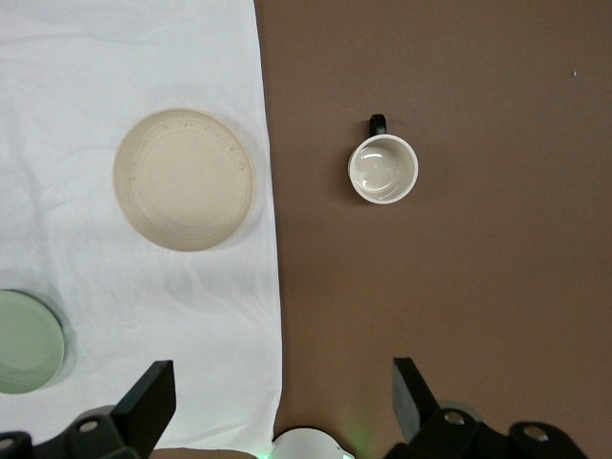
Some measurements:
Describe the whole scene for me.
Seen from above, a brown surface is partly covered on the left by a white cloth with two round plates on it, one of them cut off by the edge of the photo. A mug sits on the bare surface to the right. Dark gripper parts reach in from the bottom of the picture.
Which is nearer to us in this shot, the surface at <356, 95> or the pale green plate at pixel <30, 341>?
The surface at <356, 95>.
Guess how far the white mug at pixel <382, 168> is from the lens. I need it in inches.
23 inches.
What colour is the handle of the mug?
The mug's handle is black.
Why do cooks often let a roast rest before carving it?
Resting helps the meat hold on to its juices, so less runs out when it is carved.
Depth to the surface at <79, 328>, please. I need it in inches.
26 inches.
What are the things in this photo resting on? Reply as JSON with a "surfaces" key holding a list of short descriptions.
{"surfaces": ["white cloth", "brown surface"]}
